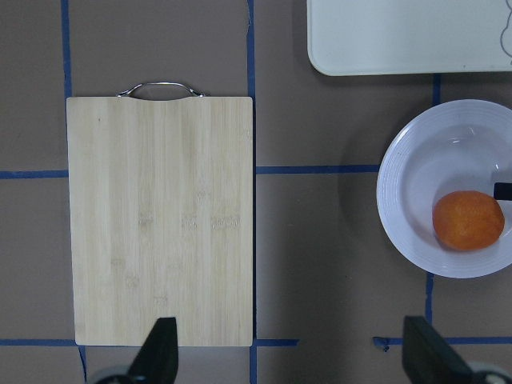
Input: Left or right: where is the orange relative to the jaws? Return JSON.
Output: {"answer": "right"}
Input: Say whether the white plate at (454, 148) is left of the gripper. Return JSON.
Output: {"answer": false}
Input: How far in front of the tool tip does the orange sit along the tool axis, ignoring sideways offset? I need it in centimeters. Return JSON.
Output: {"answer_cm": 27}
Input: What forward distance along the gripper's axis separates the fingertips from the white plate at (454, 148)? I need it in centimeters. Return JSON.
Output: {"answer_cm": 33}
